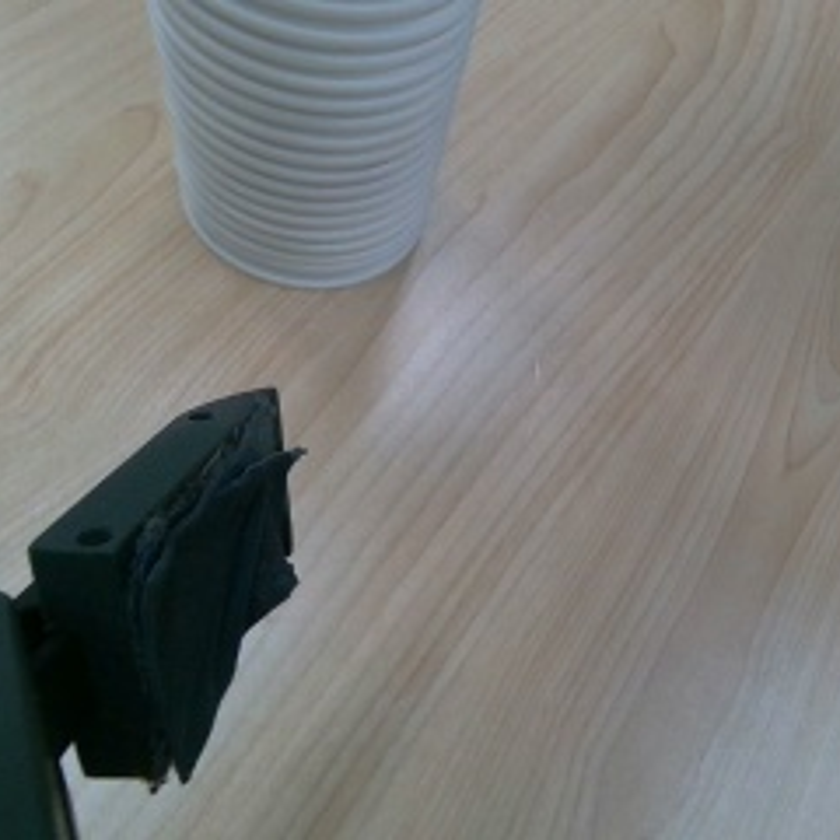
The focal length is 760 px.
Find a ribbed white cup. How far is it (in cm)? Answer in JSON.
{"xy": [309, 82], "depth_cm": 15.5}
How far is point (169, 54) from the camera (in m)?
0.17
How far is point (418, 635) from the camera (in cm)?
18.1
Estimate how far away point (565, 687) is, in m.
0.18
